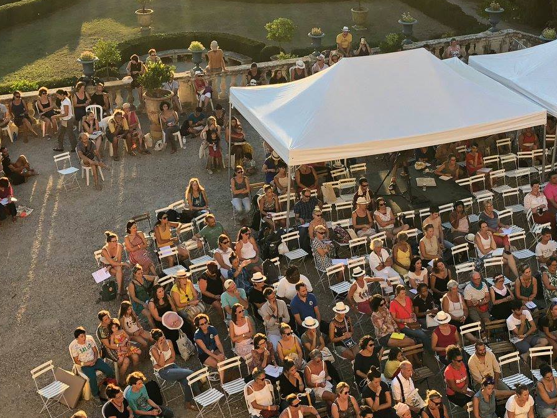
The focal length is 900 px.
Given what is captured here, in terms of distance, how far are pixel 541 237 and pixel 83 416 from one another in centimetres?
676

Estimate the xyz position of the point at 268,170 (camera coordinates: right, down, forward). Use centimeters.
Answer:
(-16, -66, 1558)

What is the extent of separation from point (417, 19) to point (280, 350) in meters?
21.1

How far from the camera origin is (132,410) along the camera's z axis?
993 centimetres

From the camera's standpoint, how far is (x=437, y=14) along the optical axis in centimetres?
2943

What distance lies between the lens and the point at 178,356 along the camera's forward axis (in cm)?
1159

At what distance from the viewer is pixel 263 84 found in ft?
62.8

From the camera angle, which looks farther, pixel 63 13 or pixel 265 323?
pixel 63 13

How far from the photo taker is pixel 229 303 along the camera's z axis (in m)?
11.6

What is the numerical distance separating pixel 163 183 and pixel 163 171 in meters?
0.56

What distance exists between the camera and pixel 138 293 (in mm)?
12113

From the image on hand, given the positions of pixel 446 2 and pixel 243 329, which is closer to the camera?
pixel 243 329

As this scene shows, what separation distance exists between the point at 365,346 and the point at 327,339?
4.01ft

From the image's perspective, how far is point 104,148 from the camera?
59.0 ft

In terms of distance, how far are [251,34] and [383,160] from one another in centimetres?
1353

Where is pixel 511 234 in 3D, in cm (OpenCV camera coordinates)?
(347, 38, 1329)

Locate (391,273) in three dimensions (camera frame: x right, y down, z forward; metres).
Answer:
(1.55, 0.88, 12.28)

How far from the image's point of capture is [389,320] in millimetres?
11214

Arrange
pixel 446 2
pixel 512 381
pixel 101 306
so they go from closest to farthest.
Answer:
pixel 512 381 → pixel 101 306 → pixel 446 2

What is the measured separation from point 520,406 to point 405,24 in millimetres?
16877

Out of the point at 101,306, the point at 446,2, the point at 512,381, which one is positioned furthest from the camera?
the point at 446,2

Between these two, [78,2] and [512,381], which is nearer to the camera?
[512,381]

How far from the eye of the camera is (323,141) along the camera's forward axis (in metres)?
13.2
